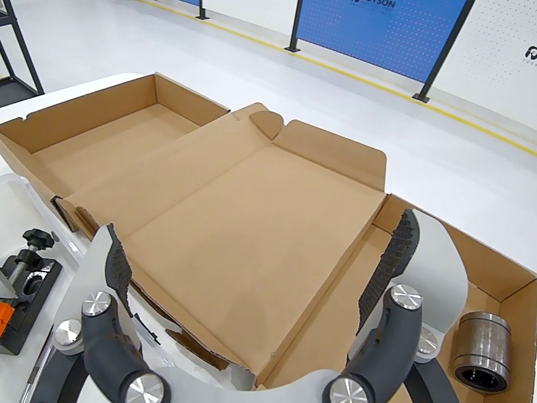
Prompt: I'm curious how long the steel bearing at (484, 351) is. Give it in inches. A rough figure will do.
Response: Best guess, 3 in.

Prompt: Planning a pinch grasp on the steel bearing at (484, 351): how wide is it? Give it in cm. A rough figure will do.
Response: roughly 6 cm

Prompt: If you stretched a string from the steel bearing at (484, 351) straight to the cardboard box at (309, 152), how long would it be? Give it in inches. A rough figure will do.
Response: My estimate is 13 in.

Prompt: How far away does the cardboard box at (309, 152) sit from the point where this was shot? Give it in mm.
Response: The cardboard box at (309, 152) sits about 443 mm away.

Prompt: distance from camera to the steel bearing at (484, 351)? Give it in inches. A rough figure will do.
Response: 11 in or so.

